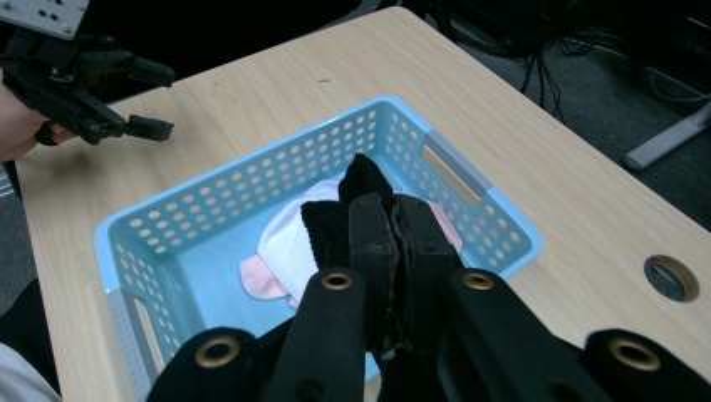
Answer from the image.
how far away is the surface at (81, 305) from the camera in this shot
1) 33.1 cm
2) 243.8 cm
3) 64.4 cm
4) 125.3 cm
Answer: 1
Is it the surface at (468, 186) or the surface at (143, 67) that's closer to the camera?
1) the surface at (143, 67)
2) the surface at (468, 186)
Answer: 2
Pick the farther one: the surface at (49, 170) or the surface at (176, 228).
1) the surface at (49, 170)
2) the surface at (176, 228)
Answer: 1
